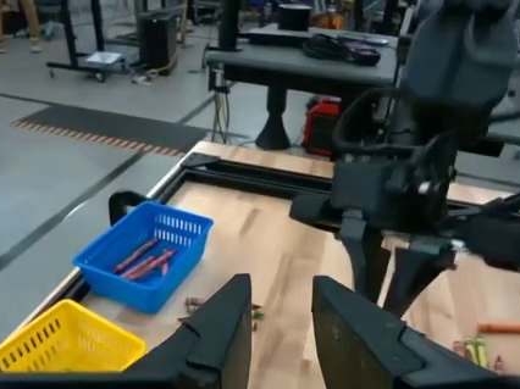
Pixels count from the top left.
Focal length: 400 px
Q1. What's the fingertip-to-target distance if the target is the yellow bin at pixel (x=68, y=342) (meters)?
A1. 0.374

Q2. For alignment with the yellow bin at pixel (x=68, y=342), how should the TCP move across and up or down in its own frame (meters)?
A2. left: 0.197 / down: 0.201

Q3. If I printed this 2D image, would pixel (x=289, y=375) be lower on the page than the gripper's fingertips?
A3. yes

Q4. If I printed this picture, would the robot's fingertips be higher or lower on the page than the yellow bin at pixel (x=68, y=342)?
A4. higher

